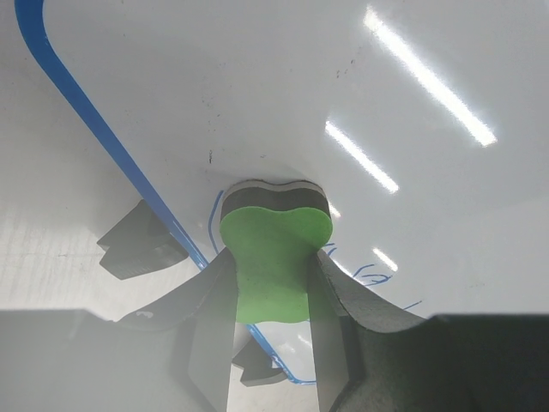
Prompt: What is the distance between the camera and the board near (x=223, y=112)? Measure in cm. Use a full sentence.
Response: The distance between the lens and the board near (x=223, y=112) is 11.1cm.

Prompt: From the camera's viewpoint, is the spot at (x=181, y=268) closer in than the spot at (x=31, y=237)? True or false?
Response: false

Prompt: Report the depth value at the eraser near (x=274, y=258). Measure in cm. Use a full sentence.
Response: In this image, the depth of the eraser near (x=274, y=258) is roughly 12.8cm.

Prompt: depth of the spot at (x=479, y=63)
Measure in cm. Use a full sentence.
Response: The range from the camera to the spot at (x=479, y=63) is 10.3cm.

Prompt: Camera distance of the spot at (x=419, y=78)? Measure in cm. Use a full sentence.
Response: The range from the camera to the spot at (x=419, y=78) is 10.6cm.

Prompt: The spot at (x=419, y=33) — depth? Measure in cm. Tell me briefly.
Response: The spot at (x=419, y=33) sits 9.7cm from the camera.

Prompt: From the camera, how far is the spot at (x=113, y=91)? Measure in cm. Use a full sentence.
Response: The estimated depth of the spot at (x=113, y=91) from the camera is 10.4cm.

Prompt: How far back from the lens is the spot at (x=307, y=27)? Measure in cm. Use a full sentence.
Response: By my estimate, the spot at (x=307, y=27) is 9.5cm from the camera.

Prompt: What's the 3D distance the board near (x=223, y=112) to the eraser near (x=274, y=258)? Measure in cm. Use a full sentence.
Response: The direct distance between the board near (x=223, y=112) and the eraser near (x=274, y=258) works out to 5.6cm.

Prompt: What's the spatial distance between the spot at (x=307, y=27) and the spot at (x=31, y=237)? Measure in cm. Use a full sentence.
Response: Going straight from the spot at (x=307, y=27) to the spot at (x=31, y=237) covers 12.4cm.

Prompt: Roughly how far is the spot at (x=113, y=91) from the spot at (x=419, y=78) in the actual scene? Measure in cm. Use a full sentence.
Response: From the spot at (x=113, y=91) to the spot at (x=419, y=78) it is 9.6cm.

